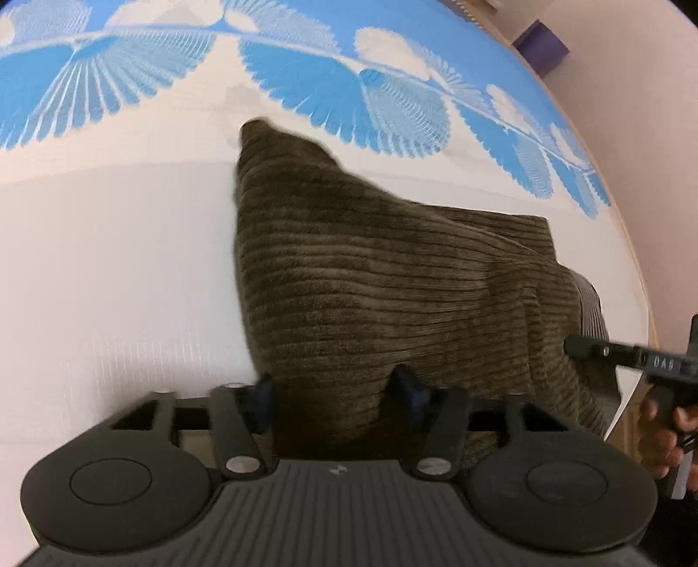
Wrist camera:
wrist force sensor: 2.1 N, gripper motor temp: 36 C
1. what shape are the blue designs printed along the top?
fan-like, roughly semicircular
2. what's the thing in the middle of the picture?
folded dark brown cloth
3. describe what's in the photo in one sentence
A folded dark brown piece of cloth lies on a white sheet with blue fan-like patterns, with a black gripper in the foreground and a hand and a black tool at the right edge.
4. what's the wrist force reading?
2.1 N
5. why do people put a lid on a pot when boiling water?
The lid traps heat, so the water boils faster.
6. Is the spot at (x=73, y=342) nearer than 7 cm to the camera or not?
No.
